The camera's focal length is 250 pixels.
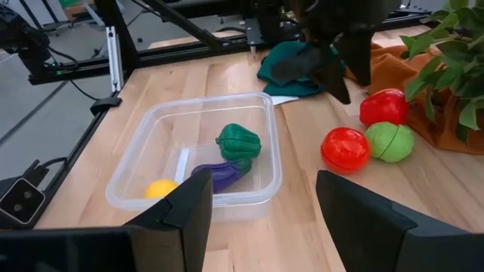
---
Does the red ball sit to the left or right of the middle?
right
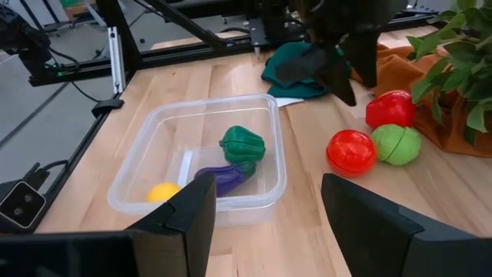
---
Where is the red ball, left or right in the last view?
right
